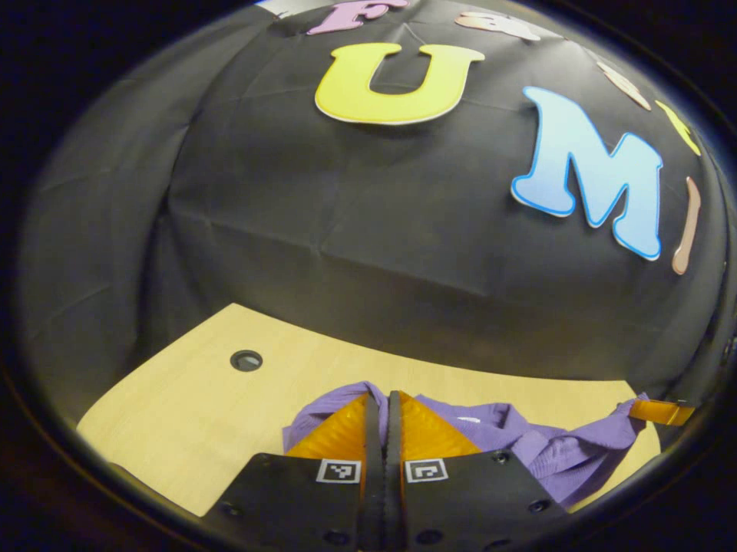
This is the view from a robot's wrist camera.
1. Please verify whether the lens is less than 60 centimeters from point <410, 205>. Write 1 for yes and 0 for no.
1
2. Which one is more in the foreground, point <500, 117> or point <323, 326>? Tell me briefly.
Point <500, 117>, I think.
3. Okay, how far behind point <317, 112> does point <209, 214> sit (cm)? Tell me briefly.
That's about 12.0 centimeters.
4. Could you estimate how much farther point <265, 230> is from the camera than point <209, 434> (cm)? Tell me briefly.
Around 20.9 centimeters deeper.
